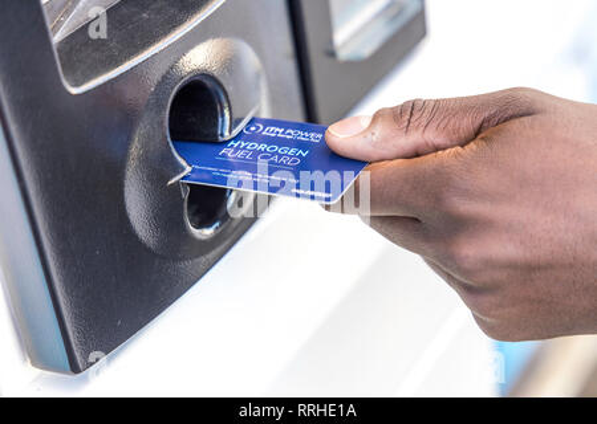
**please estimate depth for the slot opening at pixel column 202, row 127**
46.0 centimetres

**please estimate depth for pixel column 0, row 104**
38.4 centimetres

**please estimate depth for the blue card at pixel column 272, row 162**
43.5 centimetres

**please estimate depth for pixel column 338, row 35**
54.5 centimetres

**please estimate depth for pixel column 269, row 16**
48.7 centimetres

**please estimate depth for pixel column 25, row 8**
38.7 centimetres

